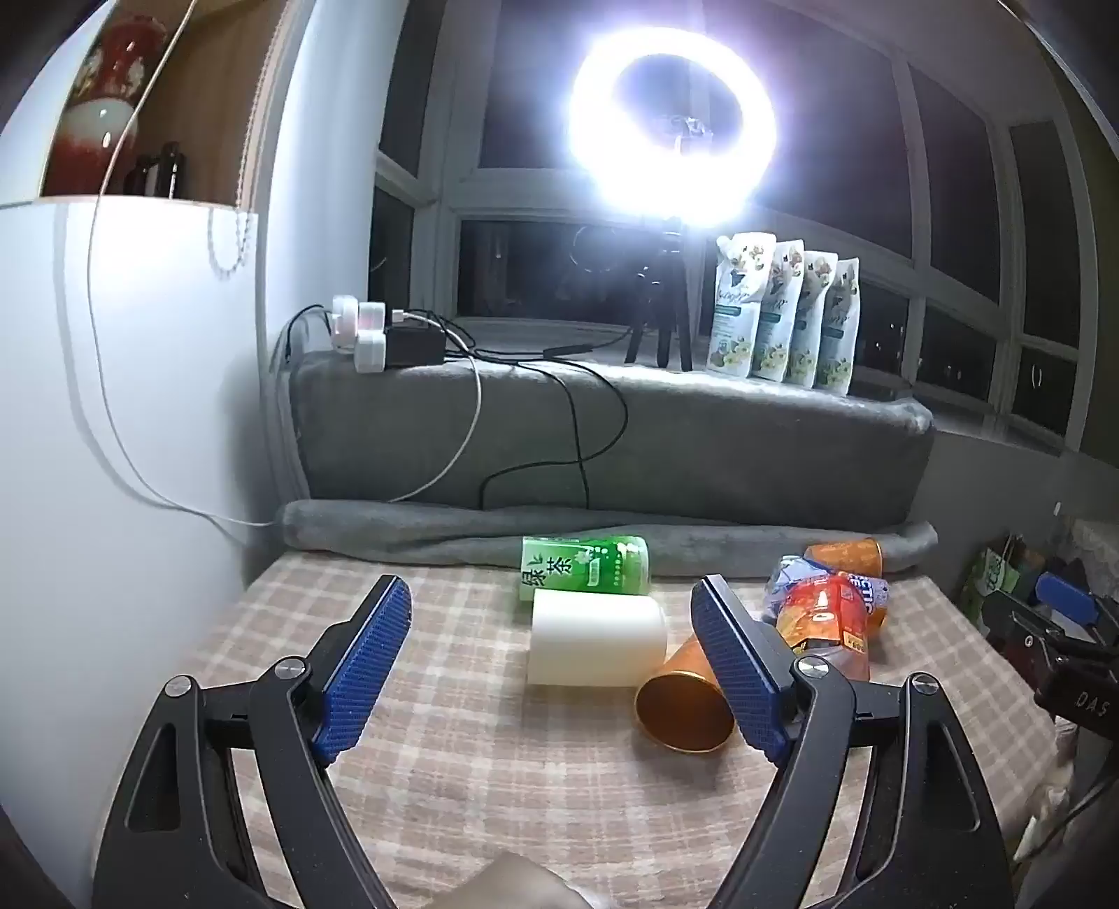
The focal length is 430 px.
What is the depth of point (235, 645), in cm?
27.6
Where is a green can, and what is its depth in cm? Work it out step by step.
Pixel: (615, 563)
Edges: (521, 569), (648, 568)
Size in the image = √((648 − 521)² + (569 − 568)²) = 127 px
Real size ≈ 11.0 cm
Distance = focal length × real size ÷ size in the image = 430 × 11.0 ÷ 127 = 37.2 cm
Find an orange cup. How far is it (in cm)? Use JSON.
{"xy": [860, 556], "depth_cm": 36.2}
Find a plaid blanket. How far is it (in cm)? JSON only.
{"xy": [468, 765], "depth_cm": 22.4}
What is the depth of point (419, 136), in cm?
86.2
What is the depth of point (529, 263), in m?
1.10
